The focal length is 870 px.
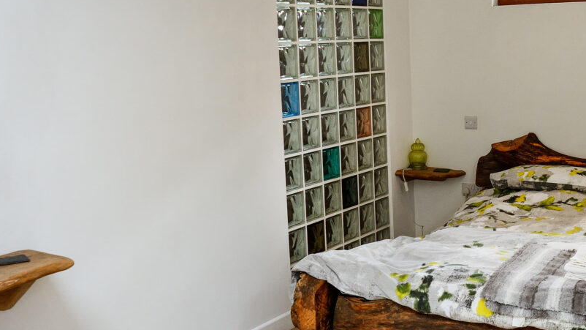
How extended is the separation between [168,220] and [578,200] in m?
2.30

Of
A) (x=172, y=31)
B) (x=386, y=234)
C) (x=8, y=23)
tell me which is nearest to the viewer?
(x=8, y=23)

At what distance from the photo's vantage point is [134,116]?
365cm

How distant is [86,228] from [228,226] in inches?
34.1

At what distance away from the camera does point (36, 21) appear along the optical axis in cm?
321

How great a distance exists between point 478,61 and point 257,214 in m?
2.00

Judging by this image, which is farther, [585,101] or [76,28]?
[585,101]

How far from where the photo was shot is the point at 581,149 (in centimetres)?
523

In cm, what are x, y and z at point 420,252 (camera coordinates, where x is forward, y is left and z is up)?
(379, -56, -38)

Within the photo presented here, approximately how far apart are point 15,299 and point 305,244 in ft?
6.29

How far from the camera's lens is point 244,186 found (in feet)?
13.9

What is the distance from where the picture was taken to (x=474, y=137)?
5599mm

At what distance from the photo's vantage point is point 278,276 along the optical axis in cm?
450

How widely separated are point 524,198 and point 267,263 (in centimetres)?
151

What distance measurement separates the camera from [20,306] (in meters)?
3.18

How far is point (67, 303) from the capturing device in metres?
3.37

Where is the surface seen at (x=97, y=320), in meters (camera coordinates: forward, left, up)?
(3.50, 0.75, -0.60)

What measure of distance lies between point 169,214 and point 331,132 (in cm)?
131

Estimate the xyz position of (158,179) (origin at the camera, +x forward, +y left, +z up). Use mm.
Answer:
(3770, 559, -62)

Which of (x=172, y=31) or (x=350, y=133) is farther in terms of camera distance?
(x=350, y=133)

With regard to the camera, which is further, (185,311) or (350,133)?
(350,133)

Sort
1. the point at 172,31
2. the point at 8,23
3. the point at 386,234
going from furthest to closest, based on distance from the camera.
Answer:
the point at 386,234 > the point at 172,31 > the point at 8,23

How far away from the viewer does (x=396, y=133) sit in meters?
5.54
